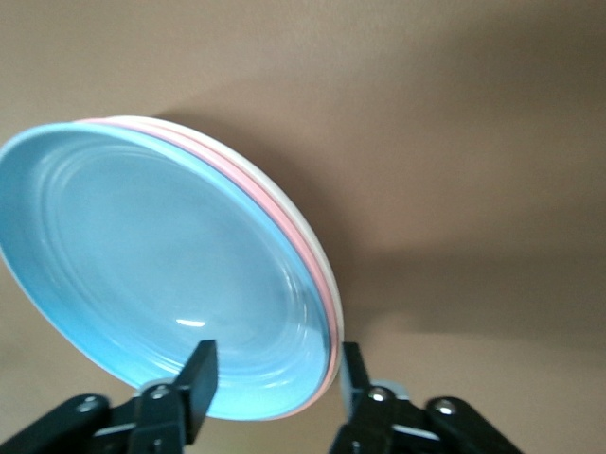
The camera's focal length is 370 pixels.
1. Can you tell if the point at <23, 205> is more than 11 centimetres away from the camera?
Yep
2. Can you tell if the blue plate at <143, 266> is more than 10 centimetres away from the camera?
Yep
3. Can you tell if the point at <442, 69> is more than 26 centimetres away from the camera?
Nope
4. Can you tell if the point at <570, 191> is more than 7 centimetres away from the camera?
Yep
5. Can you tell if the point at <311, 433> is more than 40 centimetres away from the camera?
Nope
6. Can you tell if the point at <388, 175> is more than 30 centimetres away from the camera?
Nope
